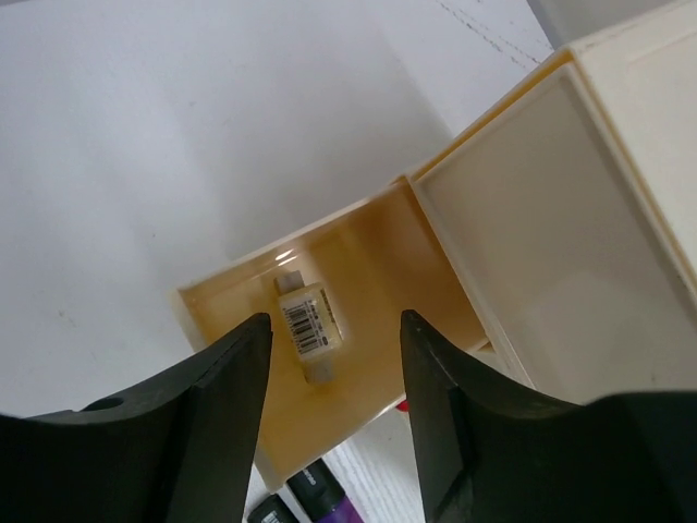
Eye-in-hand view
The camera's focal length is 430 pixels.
The camera is separated from pixel (188,244) by 29 cm.
The depth of pixel (267,158) is 32 cm.
Pixel (457,78) has a depth from the camera of 39 cm.
In the real scene, pixel (33,180) and pixel (188,244) are separated by 10 cm, point to point.
Measured point to point, pixel (267,158) and pixel (93,276) are 14 cm apart.
